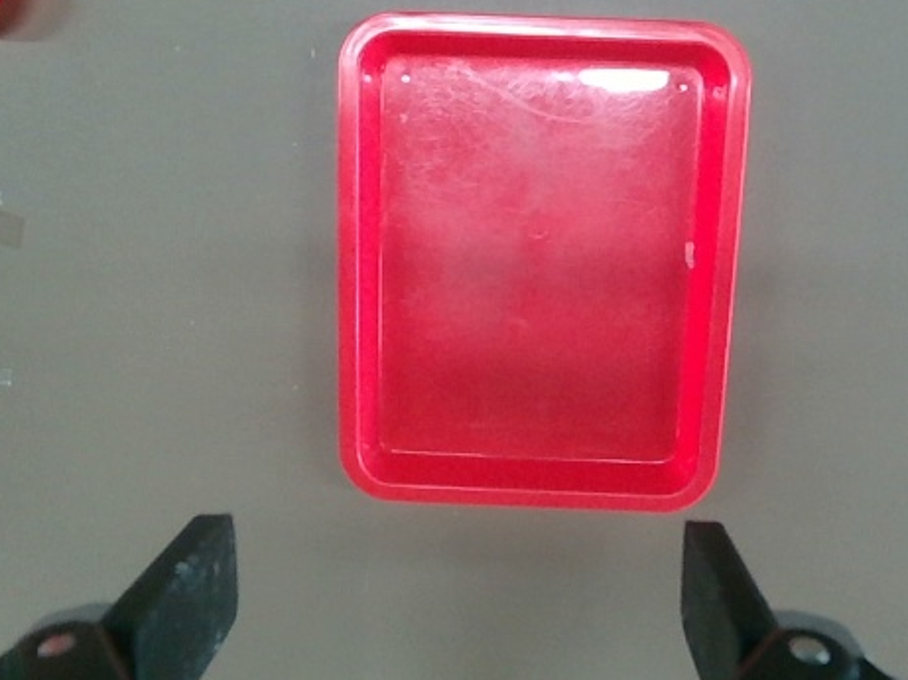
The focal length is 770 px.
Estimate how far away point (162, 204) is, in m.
0.54
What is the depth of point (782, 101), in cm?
51.4
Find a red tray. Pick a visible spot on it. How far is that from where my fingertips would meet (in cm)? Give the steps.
Where the fingertips would meet: at (466, 537), depth ≈ 16.4 cm
Red tray: at (540, 178), depth ≈ 52.7 cm
Ahead = object depth - fingertip depth = 52.7 - 16.4 = 36.3 cm
Right of the fingertips ≈ 2.7 cm
Down from the fingertips ≈ -11.6 cm
Total distance = sqrt(ahead^2 + right^2 + down^2) = sqrt(36.3^2 + 2.7^2 + (-11.6)^2) = 38.2 cm
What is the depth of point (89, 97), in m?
0.53
